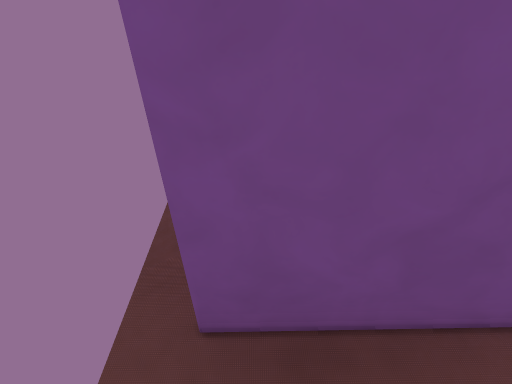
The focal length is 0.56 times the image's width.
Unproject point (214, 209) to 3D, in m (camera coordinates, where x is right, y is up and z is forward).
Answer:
(-0.136, -0.058, 0.960)

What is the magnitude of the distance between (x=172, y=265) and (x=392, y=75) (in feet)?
4.95

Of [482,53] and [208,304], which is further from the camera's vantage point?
[208,304]

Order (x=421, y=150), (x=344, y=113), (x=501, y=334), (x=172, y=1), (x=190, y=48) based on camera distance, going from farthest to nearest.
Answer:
(x=501, y=334), (x=421, y=150), (x=344, y=113), (x=190, y=48), (x=172, y=1)

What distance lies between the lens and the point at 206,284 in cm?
119.1

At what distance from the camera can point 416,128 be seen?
0.80 meters

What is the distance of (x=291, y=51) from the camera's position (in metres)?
0.68

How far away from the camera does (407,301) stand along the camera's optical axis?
1273mm

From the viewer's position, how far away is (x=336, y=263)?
1122 millimetres

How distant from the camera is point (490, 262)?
112.7cm

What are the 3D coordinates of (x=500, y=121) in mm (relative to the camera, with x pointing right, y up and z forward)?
(660, 190, 789)

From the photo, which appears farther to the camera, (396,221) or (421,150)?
(396,221)

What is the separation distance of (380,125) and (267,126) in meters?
0.31

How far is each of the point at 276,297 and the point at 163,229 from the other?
1.06m

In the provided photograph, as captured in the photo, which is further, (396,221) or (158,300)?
(158,300)

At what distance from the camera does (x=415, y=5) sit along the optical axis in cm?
63.2

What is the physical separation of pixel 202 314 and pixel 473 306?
1.21 metres

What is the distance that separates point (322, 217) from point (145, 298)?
111.2cm

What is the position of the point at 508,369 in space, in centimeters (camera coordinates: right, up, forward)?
(108.3, -76.1, 125.3)

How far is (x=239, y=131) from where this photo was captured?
800 mm

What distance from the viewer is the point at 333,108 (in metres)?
0.76

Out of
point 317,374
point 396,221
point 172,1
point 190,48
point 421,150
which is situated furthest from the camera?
point 317,374

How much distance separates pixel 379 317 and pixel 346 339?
185 millimetres
